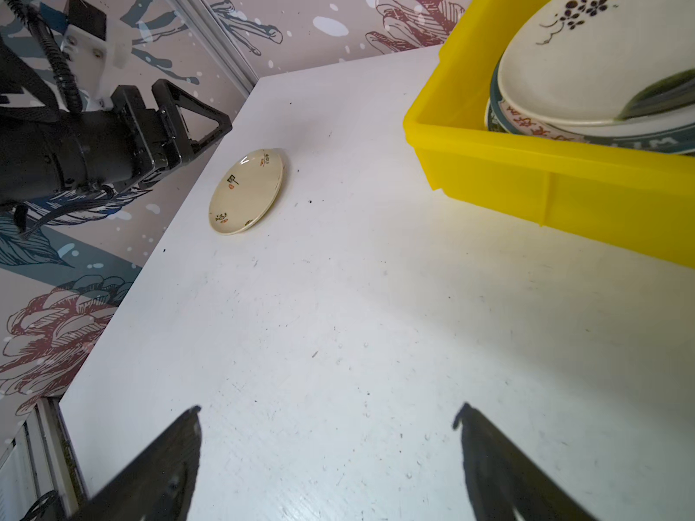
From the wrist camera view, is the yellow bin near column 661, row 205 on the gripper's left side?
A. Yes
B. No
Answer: B
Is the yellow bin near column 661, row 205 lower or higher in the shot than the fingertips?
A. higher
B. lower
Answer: A
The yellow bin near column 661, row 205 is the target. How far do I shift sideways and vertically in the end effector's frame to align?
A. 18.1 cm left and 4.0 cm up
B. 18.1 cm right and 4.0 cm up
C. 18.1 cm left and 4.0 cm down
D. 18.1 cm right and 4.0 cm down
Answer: B
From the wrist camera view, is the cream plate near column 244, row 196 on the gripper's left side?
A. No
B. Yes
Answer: B
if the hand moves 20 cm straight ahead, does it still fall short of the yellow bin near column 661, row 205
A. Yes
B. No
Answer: B
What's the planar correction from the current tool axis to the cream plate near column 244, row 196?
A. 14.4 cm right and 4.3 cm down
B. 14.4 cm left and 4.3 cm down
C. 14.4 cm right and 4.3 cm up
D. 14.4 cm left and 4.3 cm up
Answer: B
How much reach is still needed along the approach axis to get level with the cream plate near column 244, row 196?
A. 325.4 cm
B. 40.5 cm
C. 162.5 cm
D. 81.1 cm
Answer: B
